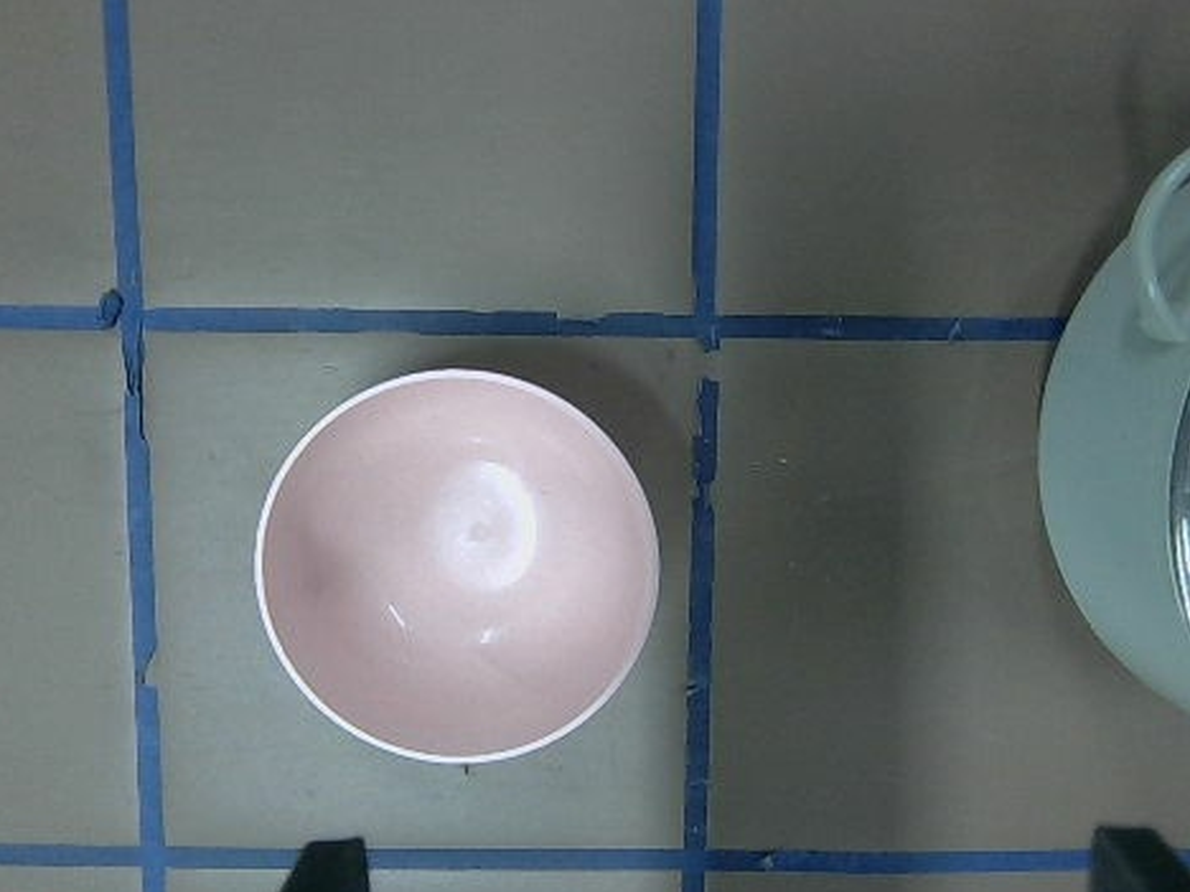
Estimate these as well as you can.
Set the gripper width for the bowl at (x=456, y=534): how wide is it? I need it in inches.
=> 5.9 inches
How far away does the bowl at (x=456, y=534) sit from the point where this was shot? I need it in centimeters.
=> 49.4 centimeters
